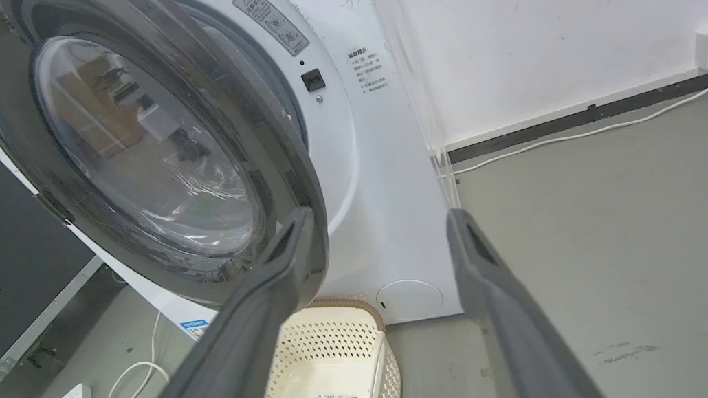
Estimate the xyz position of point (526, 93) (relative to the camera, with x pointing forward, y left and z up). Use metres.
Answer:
(0.869, -0.459, 0.282)

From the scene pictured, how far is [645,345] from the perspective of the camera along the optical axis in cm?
45.0

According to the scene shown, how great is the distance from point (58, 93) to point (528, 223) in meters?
0.831

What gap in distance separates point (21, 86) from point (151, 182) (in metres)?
0.183

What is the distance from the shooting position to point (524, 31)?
2.579ft

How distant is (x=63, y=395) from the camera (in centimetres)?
94.2

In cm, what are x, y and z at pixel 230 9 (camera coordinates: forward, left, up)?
(36.0, 13.1, 20.2)

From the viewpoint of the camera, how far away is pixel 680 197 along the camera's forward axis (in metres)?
0.597

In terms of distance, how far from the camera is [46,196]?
49.5cm

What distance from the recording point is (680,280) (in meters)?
0.491

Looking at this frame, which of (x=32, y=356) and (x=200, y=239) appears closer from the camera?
(x=200, y=239)

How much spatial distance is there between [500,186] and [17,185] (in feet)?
4.641

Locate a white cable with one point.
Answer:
(593,129)

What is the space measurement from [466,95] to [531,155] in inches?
9.61

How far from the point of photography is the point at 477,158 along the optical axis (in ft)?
3.264

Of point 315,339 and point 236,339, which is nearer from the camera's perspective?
point 236,339

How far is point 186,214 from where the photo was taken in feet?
1.724

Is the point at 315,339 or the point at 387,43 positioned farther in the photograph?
the point at 315,339
